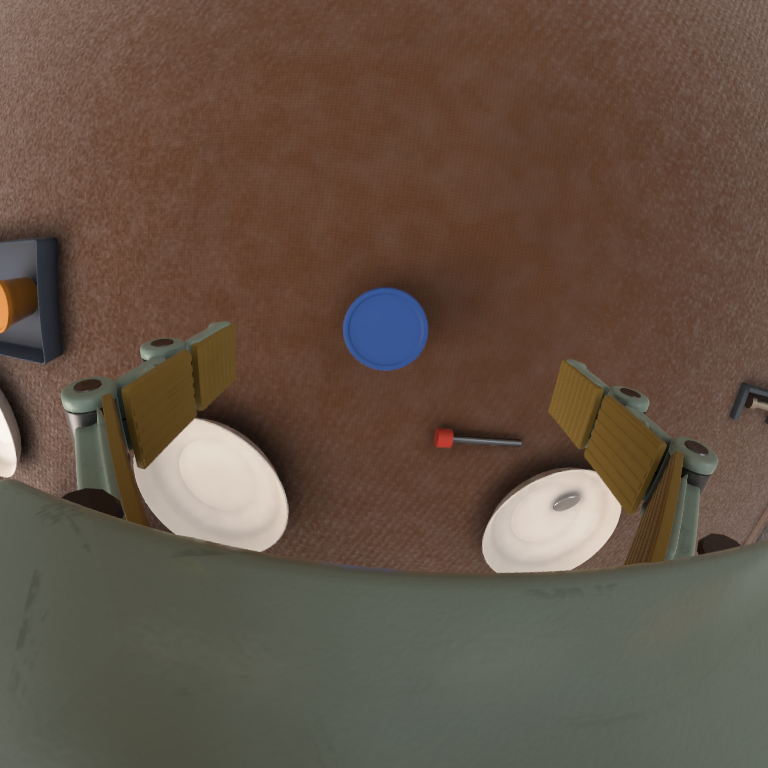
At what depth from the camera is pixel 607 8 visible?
0.28m

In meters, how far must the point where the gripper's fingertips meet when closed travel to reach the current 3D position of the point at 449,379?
0.31

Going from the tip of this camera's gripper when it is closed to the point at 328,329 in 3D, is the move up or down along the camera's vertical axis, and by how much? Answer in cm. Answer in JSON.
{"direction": "up", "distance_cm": 6.0}

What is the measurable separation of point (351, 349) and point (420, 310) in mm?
83

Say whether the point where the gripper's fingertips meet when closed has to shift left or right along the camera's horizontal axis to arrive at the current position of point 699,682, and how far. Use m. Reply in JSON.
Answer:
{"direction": "right", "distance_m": 0.019}

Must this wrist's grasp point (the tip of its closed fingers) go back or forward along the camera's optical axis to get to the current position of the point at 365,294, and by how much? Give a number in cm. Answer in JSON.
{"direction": "forward", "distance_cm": 18.1}

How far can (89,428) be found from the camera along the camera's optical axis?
0.10 metres

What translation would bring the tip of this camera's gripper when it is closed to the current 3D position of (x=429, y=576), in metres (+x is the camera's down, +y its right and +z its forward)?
(0.026, -0.003, -0.168)

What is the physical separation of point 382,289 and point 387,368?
0.277 feet

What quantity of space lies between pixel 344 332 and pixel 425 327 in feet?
0.28

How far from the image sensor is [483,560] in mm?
625

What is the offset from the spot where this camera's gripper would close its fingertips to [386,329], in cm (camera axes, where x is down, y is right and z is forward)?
(-4.8, -0.5, 19.5)

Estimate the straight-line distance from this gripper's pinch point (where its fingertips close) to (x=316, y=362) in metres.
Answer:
0.31

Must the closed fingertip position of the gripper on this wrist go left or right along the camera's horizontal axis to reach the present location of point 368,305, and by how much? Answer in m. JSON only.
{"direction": "left", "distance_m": 0.023}

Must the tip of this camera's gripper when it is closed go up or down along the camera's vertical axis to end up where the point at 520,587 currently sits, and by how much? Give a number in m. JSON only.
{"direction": "down", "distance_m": 0.027}

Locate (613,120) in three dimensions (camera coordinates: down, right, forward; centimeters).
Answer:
(-34.4, 30.0, 35.7)

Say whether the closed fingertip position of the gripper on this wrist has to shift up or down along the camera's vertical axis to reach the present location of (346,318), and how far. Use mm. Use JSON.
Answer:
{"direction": "up", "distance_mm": 59}

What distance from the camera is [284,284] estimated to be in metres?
0.46

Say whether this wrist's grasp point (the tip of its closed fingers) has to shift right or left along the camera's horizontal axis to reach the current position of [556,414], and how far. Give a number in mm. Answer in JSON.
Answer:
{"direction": "right", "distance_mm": 86}

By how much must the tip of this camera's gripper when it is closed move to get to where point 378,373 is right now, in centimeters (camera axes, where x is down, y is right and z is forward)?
(-0.5, -1.5, 29.7)
